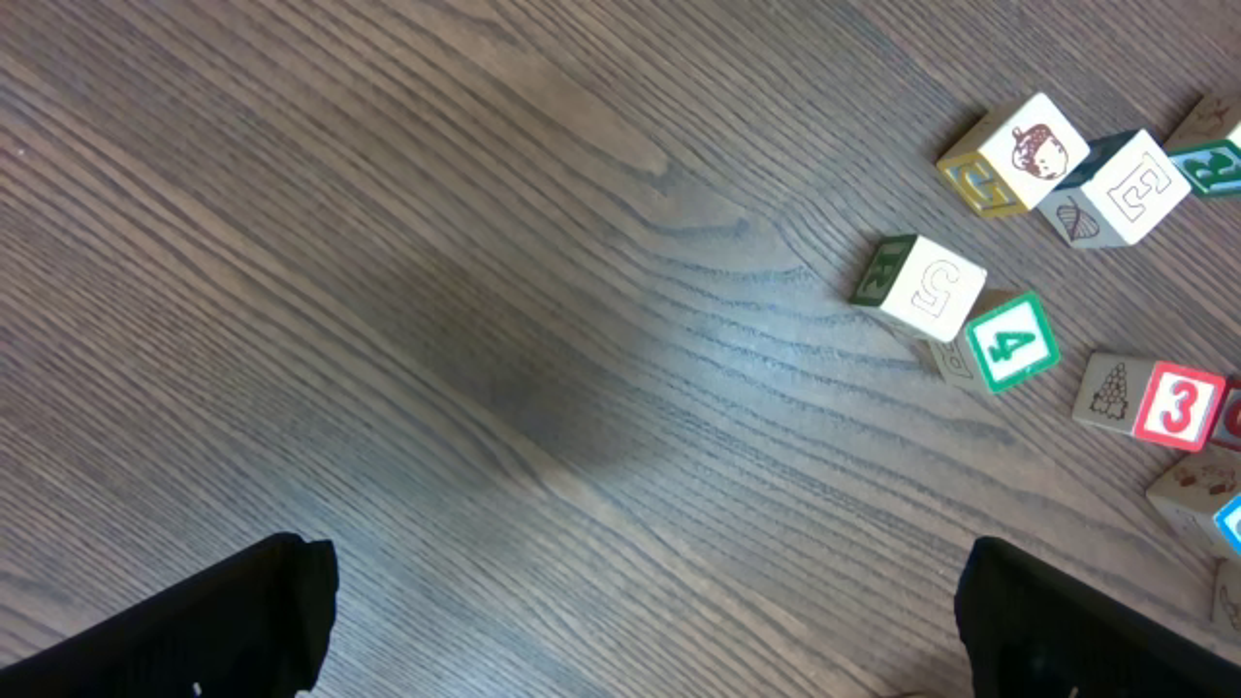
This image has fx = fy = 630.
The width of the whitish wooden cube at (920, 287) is 1.6 in.
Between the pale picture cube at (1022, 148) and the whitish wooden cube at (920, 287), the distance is 2.4 in.
